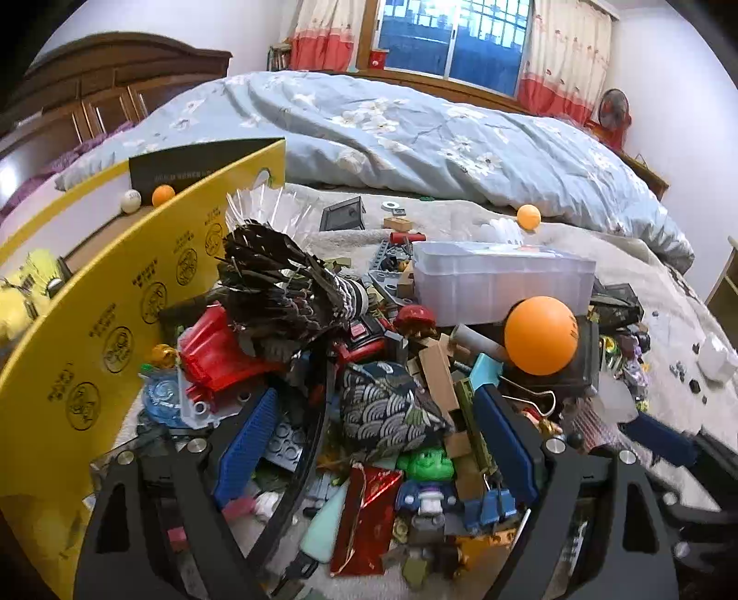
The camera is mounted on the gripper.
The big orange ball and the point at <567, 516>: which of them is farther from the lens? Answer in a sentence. The big orange ball lies farther out.
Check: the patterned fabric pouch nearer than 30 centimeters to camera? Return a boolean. true
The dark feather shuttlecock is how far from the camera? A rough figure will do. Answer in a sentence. The depth is 10 centimeters.
